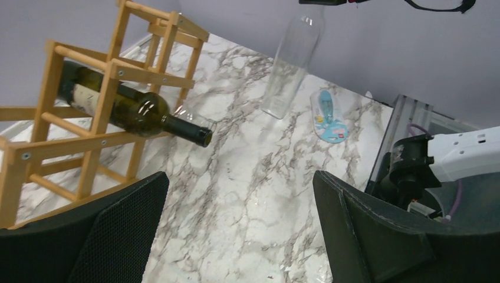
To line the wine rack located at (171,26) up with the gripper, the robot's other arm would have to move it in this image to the right.
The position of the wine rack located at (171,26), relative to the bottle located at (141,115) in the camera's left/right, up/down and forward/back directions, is 3.2 cm right, 15.3 cm up and 4.2 cm forward.
